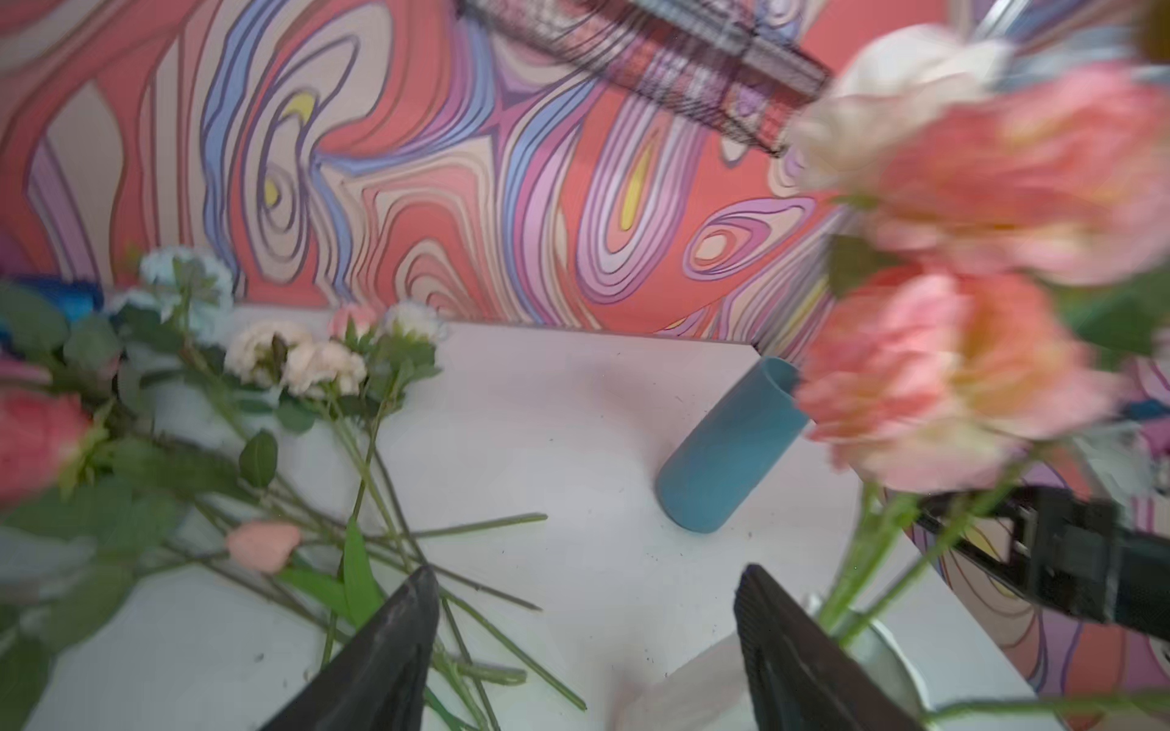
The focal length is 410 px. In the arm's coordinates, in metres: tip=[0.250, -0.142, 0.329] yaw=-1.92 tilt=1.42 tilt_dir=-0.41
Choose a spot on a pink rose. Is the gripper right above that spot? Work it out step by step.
Pink rose: pixel (948, 371)
Going straight down, the gripper lands: below the picture
Offset right in the picture ≈ 0.098 m
Offset up in the picture ≈ 0.053 m
Picture right, in the arm's axes = (cos(yaw), sin(yaw)) = (cos(-1.92), sin(-1.92)) = (-0.342, -0.940)
Picture up, in the arm's axes = (-sin(yaw), cos(yaw)) = (0.940, -0.342)
Move = offset right * picture right + offset up * picture up = 0.098 * (-0.342, -0.940) + 0.053 * (0.940, -0.342) = (0.016, -0.110) m
Target = tip + move = (0.250, -0.142) + (0.016, -0.110) = (0.266, -0.252) m
Length of the move = sqrt(0.016^2 + (-0.110)^2) = 0.111 m
Lined up (within 0.02 m)? 0.111 >= 0.02, so no
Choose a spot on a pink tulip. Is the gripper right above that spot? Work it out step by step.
Pink tulip: pixel (262, 544)
Going straight down, the gripper lands: below the picture
Offset right in the picture ≈ -0.164 m
Offset up in the picture ≈ 0.129 m
Picture right, in the arm's axes = (cos(yaw), sin(yaw)) = (cos(-1.92), sin(-1.92)) = (-0.342, -0.940)
Picture up, in the arm's axes = (-sin(yaw), cos(yaw)) = (0.940, -0.342)
Move = offset right * picture right + offset up * picture up = -0.164 * (-0.342, -0.940) + 0.129 * (0.940, -0.342) = (0.177, 0.110) m
Target = tip + move = (0.250, -0.142) + (0.177, 0.110) = (0.427, -0.032) m
Length of the move = sqrt(0.177^2 + 0.110^2) = 0.208 m
Lined up (within 0.02 m)? 0.208 >= 0.02, so no
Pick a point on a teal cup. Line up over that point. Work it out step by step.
Teal cup: pixel (753, 424)
Going straight down, the gripper lands: below the picture
Offset right in the picture ≈ 0.231 m
Offset up in the picture ≈ 0.254 m
Picture right, in the arm's axes = (cos(yaw), sin(yaw)) = (cos(-1.92), sin(-1.92)) = (-0.342, -0.940)
Picture up, in the arm's axes = (-sin(yaw), cos(yaw)) = (0.940, -0.342)
Move = offset right * picture right + offset up * picture up = 0.231 * (-0.342, -0.940) + 0.254 * (0.940, -0.342) = (0.160, -0.304) m
Target = tip + move = (0.250, -0.142) + (0.160, -0.304) = (0.410, -0.446) m
Length of the move = sqrt(0.160^2 + (-0.304)^2) = 0.344 m
Lined up already (within 0.02 m)? 0.344 >= 0.02, so no
